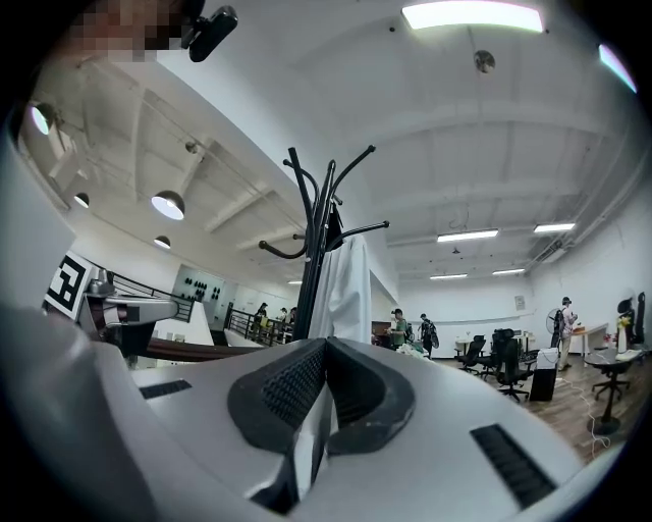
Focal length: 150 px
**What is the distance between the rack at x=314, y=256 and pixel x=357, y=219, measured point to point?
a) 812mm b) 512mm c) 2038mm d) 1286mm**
c) 2038mm

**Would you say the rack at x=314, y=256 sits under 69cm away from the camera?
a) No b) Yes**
b) Yes

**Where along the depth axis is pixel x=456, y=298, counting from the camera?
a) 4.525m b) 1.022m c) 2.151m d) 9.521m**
a) 4.525m

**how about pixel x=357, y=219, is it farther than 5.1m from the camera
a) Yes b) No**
b) No

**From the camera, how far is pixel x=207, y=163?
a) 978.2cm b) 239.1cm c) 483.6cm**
b) 239.1cm

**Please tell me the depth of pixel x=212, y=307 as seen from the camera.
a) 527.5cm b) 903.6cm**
a) 527.5cm

